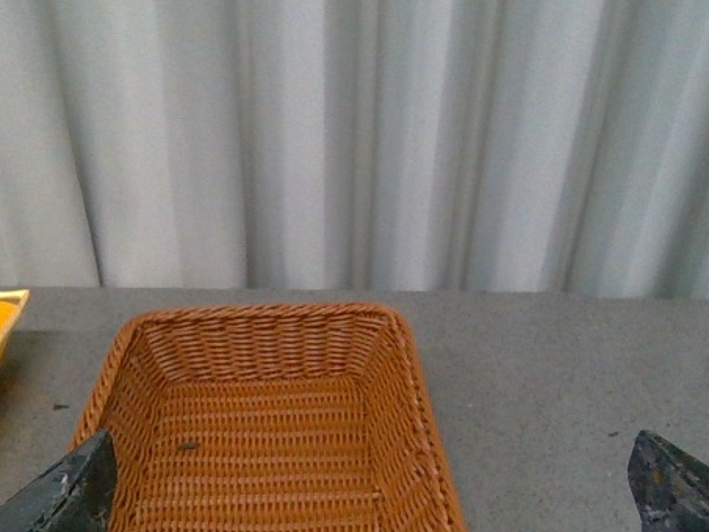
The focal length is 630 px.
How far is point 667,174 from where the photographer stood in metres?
0.669

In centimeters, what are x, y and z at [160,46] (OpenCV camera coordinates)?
(-17.9, -20.2, 57.5)

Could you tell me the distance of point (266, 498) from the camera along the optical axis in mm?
421

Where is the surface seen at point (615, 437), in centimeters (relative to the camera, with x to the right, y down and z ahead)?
(21.3, 14.0, 51.5)

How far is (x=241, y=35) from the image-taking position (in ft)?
2.001

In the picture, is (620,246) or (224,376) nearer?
(224,376)

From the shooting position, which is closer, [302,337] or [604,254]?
[302,337]

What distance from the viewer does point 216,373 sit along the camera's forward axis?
1.770ft

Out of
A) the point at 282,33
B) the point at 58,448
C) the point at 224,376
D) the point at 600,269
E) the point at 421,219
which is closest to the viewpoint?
the point at 58,448

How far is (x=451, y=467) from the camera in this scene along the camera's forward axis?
47.4cm

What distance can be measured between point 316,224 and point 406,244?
0.106 metres

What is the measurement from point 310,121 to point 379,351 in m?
0.249

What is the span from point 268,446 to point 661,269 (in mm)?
508

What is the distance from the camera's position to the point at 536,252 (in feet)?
2.356

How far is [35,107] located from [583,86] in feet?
1.746

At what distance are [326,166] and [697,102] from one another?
0.364 m

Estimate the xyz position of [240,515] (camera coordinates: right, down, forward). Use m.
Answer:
(-0.077, 0.169, 0.407)

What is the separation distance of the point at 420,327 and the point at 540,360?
124 millimetres

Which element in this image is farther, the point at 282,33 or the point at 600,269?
the point at 600,269

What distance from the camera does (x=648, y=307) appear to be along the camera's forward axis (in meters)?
0.715

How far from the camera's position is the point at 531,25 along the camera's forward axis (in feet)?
2.043

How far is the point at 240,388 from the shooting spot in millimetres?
529

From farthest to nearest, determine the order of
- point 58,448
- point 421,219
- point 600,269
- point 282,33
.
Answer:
point 600,269 → point 421,219 → point 282,33 → point 58,448
